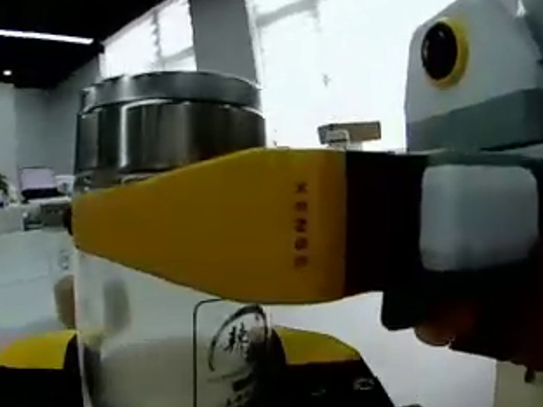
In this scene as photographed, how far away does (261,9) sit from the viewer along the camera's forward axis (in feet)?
8.46

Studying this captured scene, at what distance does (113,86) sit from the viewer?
0.240 ft

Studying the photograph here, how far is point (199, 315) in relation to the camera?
81mm

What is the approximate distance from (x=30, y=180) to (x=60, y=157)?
205.7 cm

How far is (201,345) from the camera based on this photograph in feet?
0.27

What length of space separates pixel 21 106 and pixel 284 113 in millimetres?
4044

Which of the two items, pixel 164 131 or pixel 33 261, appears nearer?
pixel 164 131

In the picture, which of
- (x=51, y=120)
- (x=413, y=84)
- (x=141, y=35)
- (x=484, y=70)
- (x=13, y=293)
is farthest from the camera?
(x=51, y=120)

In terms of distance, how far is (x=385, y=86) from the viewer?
2174 millimetres

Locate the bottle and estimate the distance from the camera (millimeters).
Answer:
(169,331), 79 millimeters

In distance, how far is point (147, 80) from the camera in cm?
7.3

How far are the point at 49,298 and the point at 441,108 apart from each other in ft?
1.43

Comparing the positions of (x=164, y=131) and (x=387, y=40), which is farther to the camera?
(x=387, y=40)

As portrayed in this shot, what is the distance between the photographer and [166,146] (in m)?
0.07

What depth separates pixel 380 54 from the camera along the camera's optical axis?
2.15 m

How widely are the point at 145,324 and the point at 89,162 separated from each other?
0.04 meters

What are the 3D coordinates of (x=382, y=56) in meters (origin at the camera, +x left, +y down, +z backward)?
(-0.751, -0.900, -2.147)

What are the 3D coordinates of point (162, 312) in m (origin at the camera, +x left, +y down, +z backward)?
(0.024, 0.025, -0.078)
